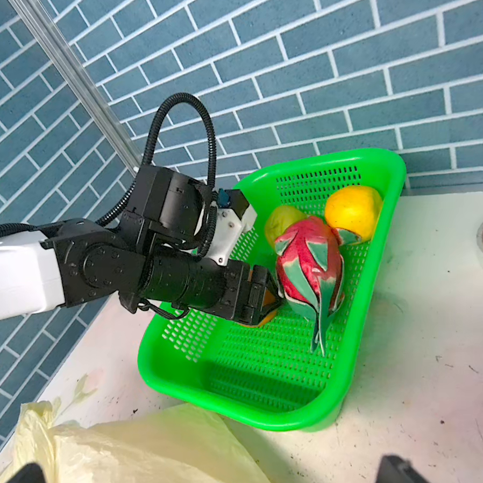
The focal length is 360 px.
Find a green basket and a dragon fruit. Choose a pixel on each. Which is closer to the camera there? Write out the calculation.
Green basket: pixel (246, 372), depth ≈ 47.9 cm
Dragon fruit: pixel (310, 264), depth ≈ 43.2 cm
Compare the depths: 43.2 < 47.9
Closer to the camera: dragon fruit
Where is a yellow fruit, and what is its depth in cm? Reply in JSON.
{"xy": [353, 204], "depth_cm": 47.3}
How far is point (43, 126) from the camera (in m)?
0.72
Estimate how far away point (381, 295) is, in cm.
45.8
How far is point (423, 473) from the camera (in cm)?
32.4
